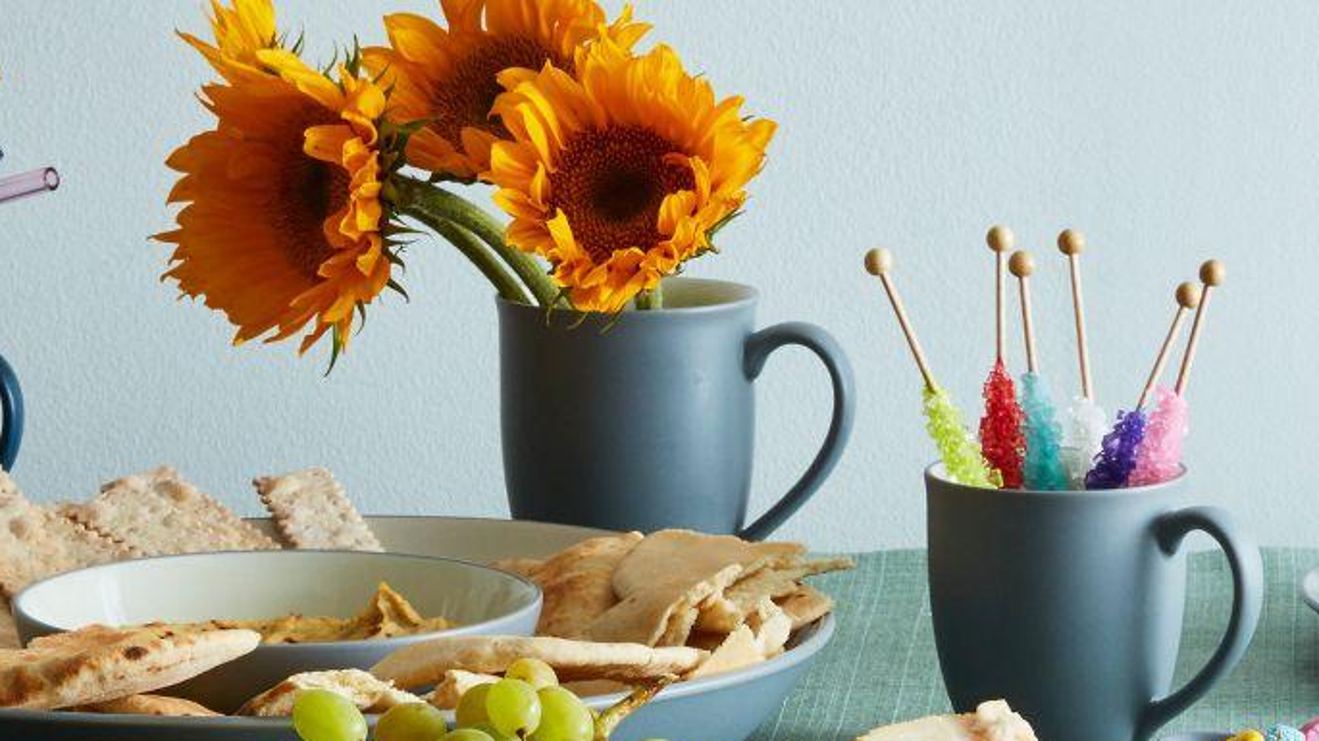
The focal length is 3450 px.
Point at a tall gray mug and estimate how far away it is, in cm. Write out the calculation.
Pixel: (1075, 609)
Opposite edges: (929, 570), (1244, 647)
Size in pixels = √((1244 - 929)² + (647 - 570)²) = 324 px
Actual size ≈ 11.5 cm
Distance from the camera = focal length · actual size / size in pixels = 3450 · 11.5 / 324 = 122.5 cm
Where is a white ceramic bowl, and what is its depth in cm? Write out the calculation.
Pixel: (276, 601)
Opposite edges: (14, 609), (542, 601)
Size in pixels = √((542 - 14)² + (609 - 601)²) = 528 px
Actual size ≈ 19.4 cm
Distance from the camera = focal length · actual size / size in pixels = 3450 · 19.4 / 528 = 126.8 cm
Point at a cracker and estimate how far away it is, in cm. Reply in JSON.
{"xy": [91, 664], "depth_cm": 111.0}
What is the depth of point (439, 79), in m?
1.377
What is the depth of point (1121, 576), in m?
1.210
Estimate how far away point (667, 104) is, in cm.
128.7
